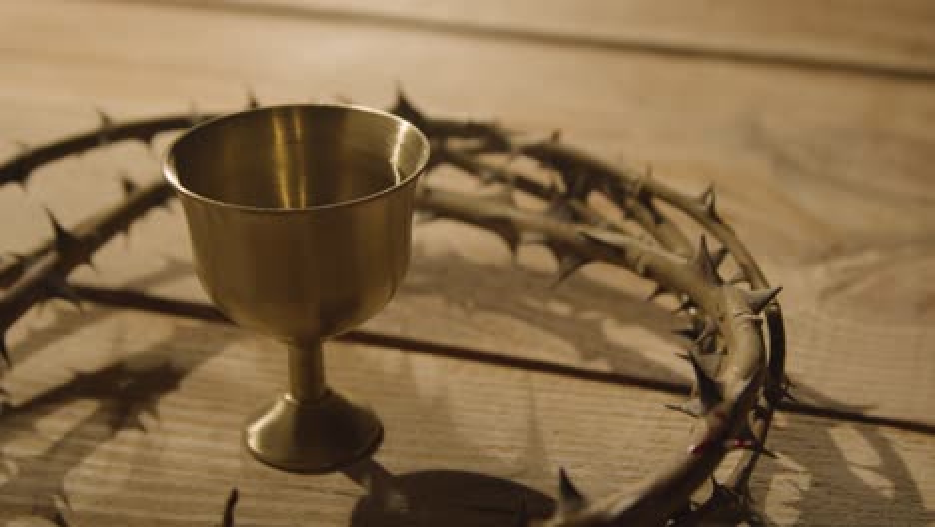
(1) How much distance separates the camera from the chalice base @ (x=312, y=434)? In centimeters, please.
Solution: Roughly 37.0 cm
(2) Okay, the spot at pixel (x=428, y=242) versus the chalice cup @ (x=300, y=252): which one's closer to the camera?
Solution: The chalice cup @ (x=300, y=252)
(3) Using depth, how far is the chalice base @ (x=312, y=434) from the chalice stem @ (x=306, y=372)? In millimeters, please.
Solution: Roughly 15 mm
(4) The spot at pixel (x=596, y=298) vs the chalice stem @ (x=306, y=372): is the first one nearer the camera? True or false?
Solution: False
